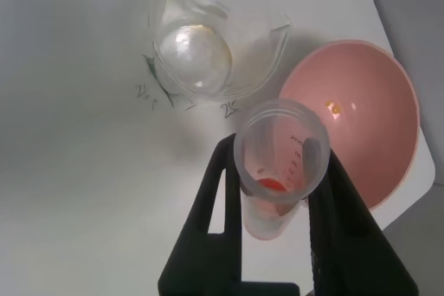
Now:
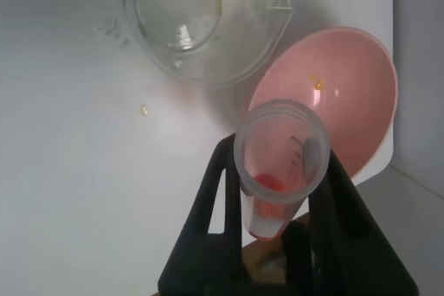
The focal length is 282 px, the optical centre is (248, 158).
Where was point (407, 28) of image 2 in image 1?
[404, 43]
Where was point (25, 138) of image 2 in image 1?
[72, 202]
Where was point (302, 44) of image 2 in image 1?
[308, 61]
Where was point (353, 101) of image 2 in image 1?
[374, 114]
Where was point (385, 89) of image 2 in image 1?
[401, 92]
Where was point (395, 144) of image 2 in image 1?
[435, 158]
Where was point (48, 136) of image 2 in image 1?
[92, 198]
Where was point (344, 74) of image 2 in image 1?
[357, 90]
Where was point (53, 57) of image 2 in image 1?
[95, 124]
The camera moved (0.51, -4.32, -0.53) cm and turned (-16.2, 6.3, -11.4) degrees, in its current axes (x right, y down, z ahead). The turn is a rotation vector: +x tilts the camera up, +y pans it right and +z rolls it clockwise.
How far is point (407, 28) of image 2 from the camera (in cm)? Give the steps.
Same point in image 1: (404, 43)
Lens distortion: small
With the camera's turn undone = (404, 43) rotated by (16.2, -6.3, 11.4) degrees = (415, -17)
Shift in y = -17 - 28 = -45 px
Pixels from centre = -17 - 158 = -175 px
Depth = (focal length * move down - pixels from centre * move ahead) / shift = (282 * (-4.32) - (-175) * (-0.53)) / (-45) = (-1218.24 - 92.75) / (-45) = -1310.99 / (-45) = 29.1 cm
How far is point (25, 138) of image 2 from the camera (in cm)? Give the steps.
Same point in image 1: (72, 202)
Lens distortion: small
With the camera's turn undone = (72, 202) rotated by (16.2, -6.3, 11.4) degrees = (25, 80)
Shift in y = 80 - 138 = -58 px
Pixels from centre = 80 - 158 = -78 px
Depth = (focal length * move down - pixels from centre * move ahead) / shift = (282 * (-4.32) - (-78) * (-0.53)) / (-58) = (-1218.24 - 41.34) / (-58) = -1259.58 / (-58) = 21.7 cm
